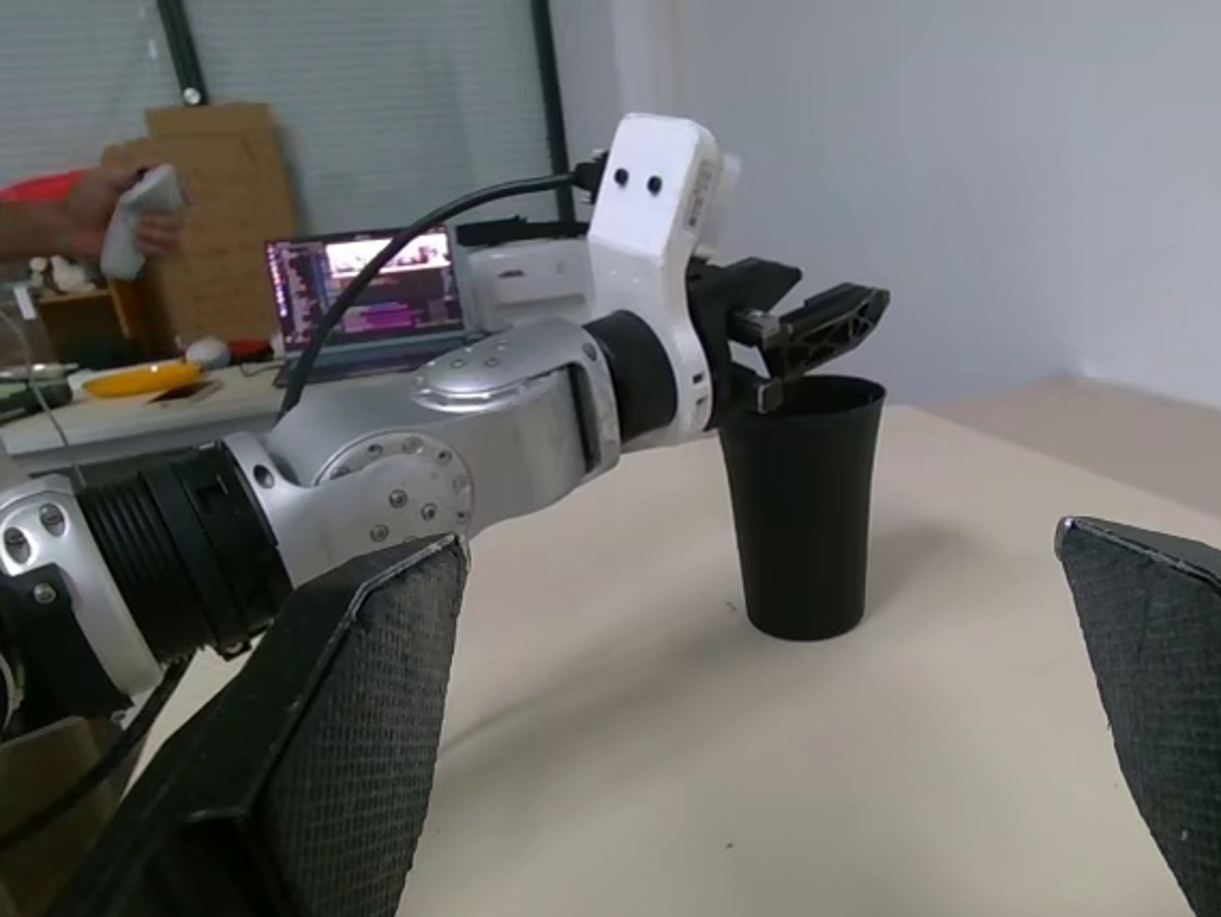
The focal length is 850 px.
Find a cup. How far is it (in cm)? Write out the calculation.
Location: (797, 536)
Opposite edges: (731, 499), (867, 513)
Apparent size = sqrt((867 - 731)^2 + (513 - 499)^2) = 137 px
True size ≈ 6.4 cm
Depth = focal length * true size / apparent size = 850 * 6.4 / 137 = 39.7 cm
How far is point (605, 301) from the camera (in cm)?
32.2
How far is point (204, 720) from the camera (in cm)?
6.2
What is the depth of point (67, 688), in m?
0.214
